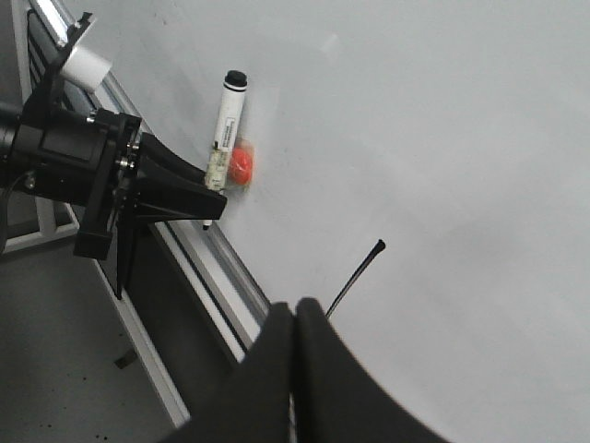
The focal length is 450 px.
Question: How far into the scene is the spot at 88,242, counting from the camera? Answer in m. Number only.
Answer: 0.265

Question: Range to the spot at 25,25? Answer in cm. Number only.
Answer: 79.6

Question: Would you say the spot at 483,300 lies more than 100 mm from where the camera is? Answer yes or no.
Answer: Yes.

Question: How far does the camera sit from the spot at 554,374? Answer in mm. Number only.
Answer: 196

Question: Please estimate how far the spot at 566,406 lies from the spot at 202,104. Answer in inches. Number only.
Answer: 12.4

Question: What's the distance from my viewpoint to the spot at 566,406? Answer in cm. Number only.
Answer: 19.5

